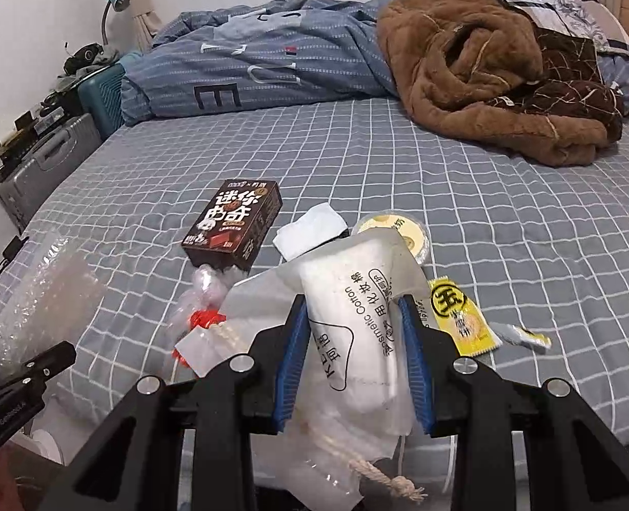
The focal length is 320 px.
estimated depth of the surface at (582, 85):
439 millimetres
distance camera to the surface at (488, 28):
527 millimetres
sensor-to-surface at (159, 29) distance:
1019 millimetres
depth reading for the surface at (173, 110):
921 millimetres
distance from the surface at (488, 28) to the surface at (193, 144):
818 millimetres
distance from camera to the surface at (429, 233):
414 millimetres
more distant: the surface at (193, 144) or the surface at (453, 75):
the surface at (193, 144)
